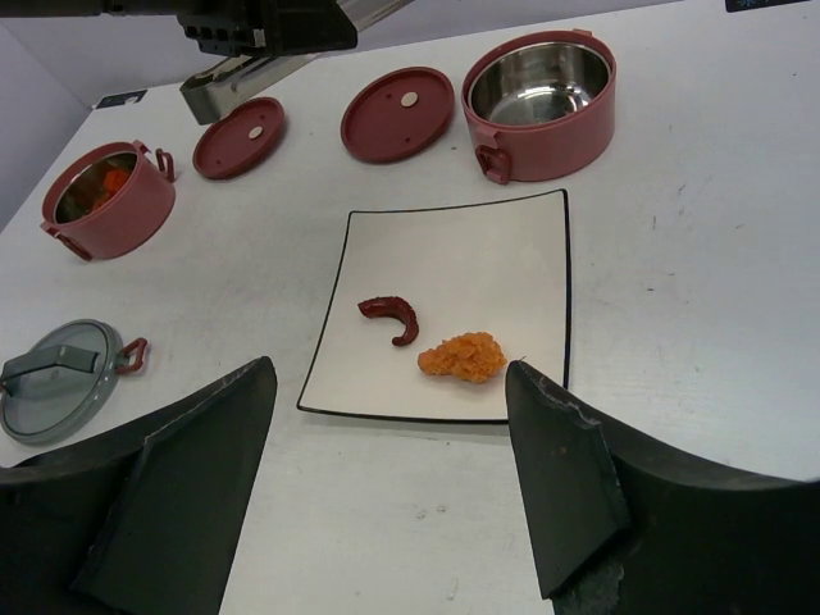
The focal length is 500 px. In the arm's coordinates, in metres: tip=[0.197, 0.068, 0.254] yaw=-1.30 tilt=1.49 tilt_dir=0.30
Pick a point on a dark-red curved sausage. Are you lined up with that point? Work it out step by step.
Dark-red curved sausage: pixel (397, 308)
Spot straight below the gripper: (509, 530)
Offset right in the picture ≈ -0.074 m
Offset up in the picture ≈ 0.180 m
Picture right, in the arm's axes = (cos(yaw), sin(yaw)) = (cos(-1.30), sin(-1.30)) = (0.267, -0.964)
Picture up, in the arm's axes = (-sin(yaw), cos(yaw)) = (0.964, 0.267)
Move = offset right × picture right + offset up × picture up = -0.074 × (0.267, -0.964) + 0.180 × (0.964, 0.267) = (0.154, 0.119) m
Goal = tip + move = (0.197, 0.068) + (0.154, 0.119) = (0.351, 0.187) m
Length of the move = √(0.154² + 0.119²) = 0.195 m
Lined up (within 0.02 m)? 0.195 ≥ 0.02, so no
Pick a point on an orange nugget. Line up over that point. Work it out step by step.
Orange nugget: pixel (470, 358)
Spot straight below the gripper: (509, 530)
Offset right in the picture ≈ -0.011 m
Offset up in the picture ≈ 0.111 m
Picture right, in the arm's axes = (cos(yaw), sin(yaw)) = (cos(-1.30), sin(-1.30)) = (0.267, -0.964)
Picture up, in the arm's axes = (-sin(yaw), cos(yaw)) = (0.964, 0.267)
Move = offset right × picture right + offset up × picture up = -0.011 × (0.267, -0.964) + 0.111 × (0.964, 0.267) = (0.104, 0.040) m
Goal = tip + move = (0.197, 0.068) + (0.104, 0.040) = (0.301, 0.108) m
Length of the move = √(0.104² + 0.040²) = 0.111 m
Lined up to begin with (within 0.02 m)? 0.111 ≥ 0.02, so no
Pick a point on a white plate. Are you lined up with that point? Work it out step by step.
White plate: pixel (477, 268)
Spot straight below the gripper: (509, 530)
Offset right in the picture ≈ -0.004 m
Offset up in the picture ≈ 0.216 m
Picture right, in the arm's axes = (cos(yaw), sin(yaw)) = (cos(-1.30), sin(-1.30)) = (0.267, -0.964)
Picture up, in the arm's axes = (-sin(yaw), cos(yaw)) = (0.964, 0.267)
Move = offset right × picture right + offset up × picture up = -0.004 × (0.267, -0.964) + 0.216 × (0.964, 0.267) = (0.207, 0.062) m
Goal = tip + move = (0.197, 0.068) + (0.207, 0.062) = (0.404, 0.130) m
Length of the move = √(0.207² + 0.062²) = 0.216 m
Lined up (within 0.02 m)? 0.216 ≥ 0.02, so no
